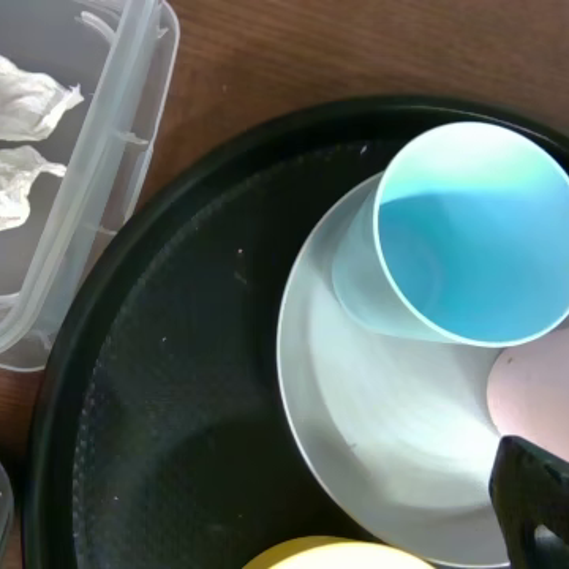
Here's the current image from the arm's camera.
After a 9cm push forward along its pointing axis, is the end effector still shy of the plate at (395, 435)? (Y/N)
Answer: Y
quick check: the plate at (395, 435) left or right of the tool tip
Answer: Right
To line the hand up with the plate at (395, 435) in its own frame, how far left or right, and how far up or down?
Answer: Right 7.1cm, down 9.9cm
